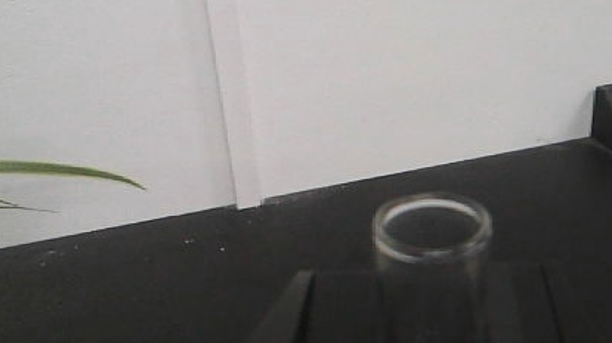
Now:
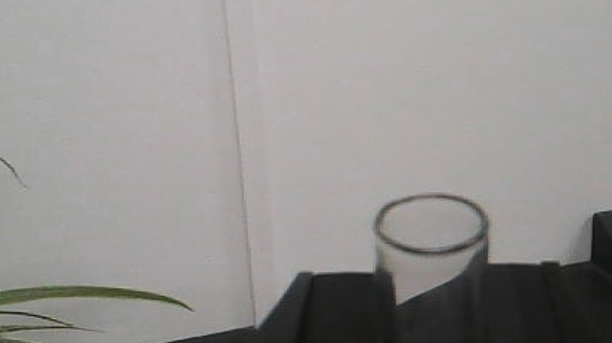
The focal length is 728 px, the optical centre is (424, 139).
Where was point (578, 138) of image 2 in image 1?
[583, 3]
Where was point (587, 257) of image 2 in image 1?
[588, 133]
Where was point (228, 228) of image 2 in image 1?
[199, 101]
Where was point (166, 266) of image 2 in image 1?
[132, 142]
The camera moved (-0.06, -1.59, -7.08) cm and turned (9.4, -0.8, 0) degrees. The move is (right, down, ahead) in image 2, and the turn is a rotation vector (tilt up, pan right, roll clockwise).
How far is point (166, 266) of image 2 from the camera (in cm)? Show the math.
In image 1: (132, 142)
Lens distortion: small
Without the rotation = (132, 142) rotated by (-9.4, 0.8, 0) degrees = (140, 262)
Parallax in x = 140 - 166 = -26 px
Pixels from centre = 140 - 424 = -284 px
Depth = (focal length · move right - pixels from centre · move ahead) / parallax = (728 · (-0.06) - (-284) · (-7.08)) / (-26) = (-43.68 - 2010.72) / (-26) = -2054.4 / (-26) = 79.0 cm
